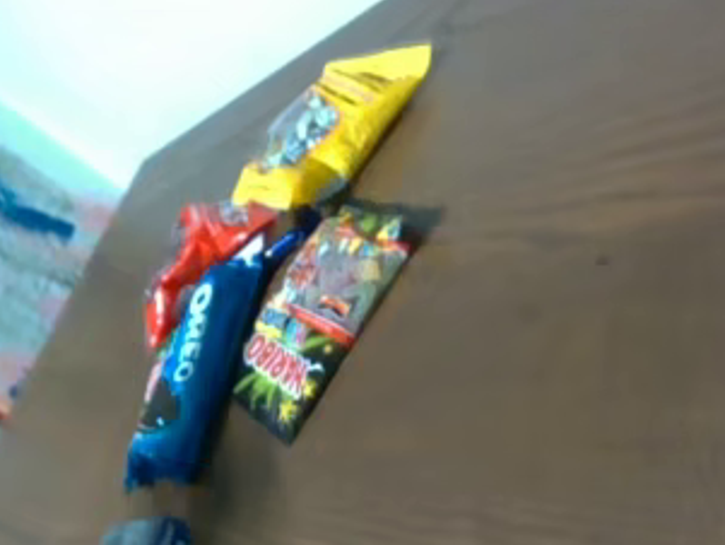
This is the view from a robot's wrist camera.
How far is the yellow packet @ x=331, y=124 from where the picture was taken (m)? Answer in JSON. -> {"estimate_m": 0.548}
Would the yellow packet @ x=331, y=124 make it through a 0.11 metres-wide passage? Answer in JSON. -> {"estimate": true}
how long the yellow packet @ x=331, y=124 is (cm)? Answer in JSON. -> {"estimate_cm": 14.5}
